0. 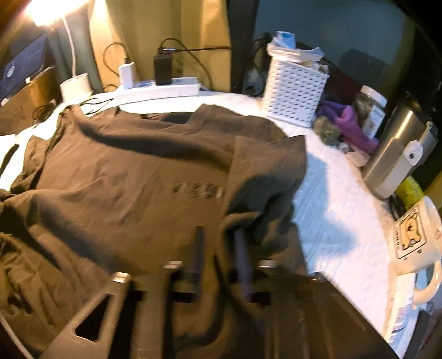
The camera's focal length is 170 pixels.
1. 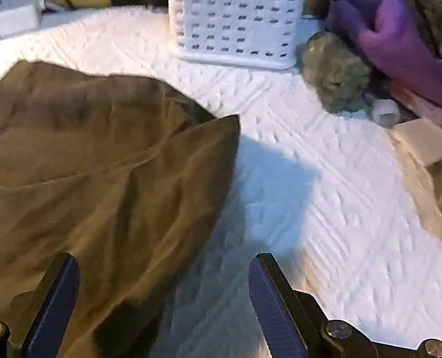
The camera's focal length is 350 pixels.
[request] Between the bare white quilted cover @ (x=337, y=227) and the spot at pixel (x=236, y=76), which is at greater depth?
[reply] the spot at pixel (x=236, y=76)
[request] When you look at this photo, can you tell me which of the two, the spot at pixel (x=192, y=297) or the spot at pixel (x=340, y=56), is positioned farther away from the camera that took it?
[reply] the spot at pixel (x=340, y=56)
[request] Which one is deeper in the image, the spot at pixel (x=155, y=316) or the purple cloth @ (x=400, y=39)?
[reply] the purple cloth @ (x=400, y=39)
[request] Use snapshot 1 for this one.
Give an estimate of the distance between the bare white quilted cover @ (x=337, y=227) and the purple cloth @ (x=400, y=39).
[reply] 0.135 meters
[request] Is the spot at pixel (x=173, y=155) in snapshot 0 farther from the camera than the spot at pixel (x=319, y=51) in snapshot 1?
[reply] nope
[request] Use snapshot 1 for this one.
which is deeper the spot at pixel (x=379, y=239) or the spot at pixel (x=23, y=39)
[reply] the spot at pixel (x=23, y=39)
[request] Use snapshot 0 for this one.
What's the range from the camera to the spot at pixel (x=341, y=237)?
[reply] 0.150 meters
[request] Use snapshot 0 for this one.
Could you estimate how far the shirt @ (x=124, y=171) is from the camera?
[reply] 0.177 meters
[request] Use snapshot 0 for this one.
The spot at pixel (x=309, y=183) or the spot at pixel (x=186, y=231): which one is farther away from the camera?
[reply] the spot at pixel (x=309, y=183)
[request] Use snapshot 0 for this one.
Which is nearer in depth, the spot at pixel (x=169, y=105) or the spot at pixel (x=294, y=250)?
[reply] the spot at pixel (x=294, y=250)
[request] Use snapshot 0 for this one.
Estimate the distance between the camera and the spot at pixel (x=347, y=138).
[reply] 0.257 meters
